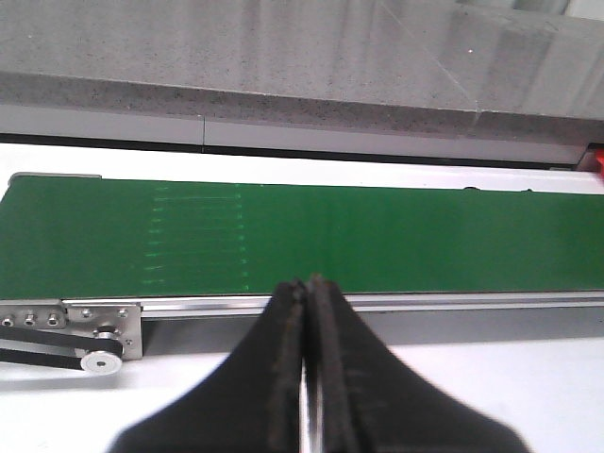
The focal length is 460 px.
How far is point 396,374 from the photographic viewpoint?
75 mm

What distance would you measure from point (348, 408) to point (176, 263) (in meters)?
0.327

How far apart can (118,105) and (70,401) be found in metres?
0.355

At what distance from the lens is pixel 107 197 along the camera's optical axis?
428 millimetres

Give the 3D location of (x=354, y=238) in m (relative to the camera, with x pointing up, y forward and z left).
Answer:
(-0.030, 0.431, -0.048)

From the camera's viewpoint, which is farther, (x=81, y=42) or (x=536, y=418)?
(x=81, y=42)

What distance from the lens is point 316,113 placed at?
0.612 meters

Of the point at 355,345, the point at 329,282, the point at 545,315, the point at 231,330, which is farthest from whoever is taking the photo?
the point at 545,315

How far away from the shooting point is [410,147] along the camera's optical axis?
0.678m

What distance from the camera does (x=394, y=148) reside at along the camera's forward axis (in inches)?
26.63

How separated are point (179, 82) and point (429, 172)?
36.8 cm

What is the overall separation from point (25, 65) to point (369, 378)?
612 mm

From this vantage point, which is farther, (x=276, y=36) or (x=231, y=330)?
(x=276, y=36)

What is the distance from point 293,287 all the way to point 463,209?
1.355ft

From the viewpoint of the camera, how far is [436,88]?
68.4cm

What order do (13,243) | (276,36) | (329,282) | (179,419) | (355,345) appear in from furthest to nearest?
1. (276,36)
2. (13,243)
3. (329,282)
4. (355,345)
5. (179,419)

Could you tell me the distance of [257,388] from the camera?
70 millimetres

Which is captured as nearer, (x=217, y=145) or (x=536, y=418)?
(x=536, y=418)

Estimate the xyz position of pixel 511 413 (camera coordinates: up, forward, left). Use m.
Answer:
(-0.174, 0.389, -0.174)

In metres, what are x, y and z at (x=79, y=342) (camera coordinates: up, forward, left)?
(-0.097, 0.330, 0.158)

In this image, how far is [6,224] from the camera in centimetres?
38.4

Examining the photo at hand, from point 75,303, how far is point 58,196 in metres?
0.129

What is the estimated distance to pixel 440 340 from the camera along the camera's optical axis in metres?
0.440
